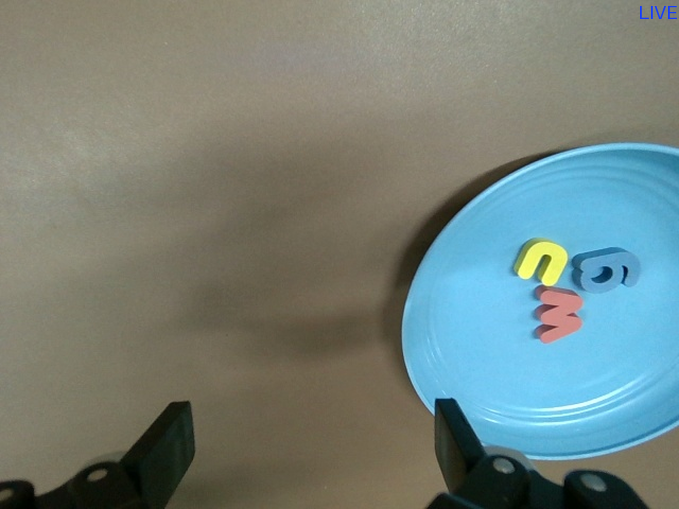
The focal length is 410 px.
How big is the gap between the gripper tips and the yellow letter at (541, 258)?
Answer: 15.3cm
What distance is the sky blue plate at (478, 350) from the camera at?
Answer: 25.4cm
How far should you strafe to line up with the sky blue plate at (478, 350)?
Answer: 9.6cm right
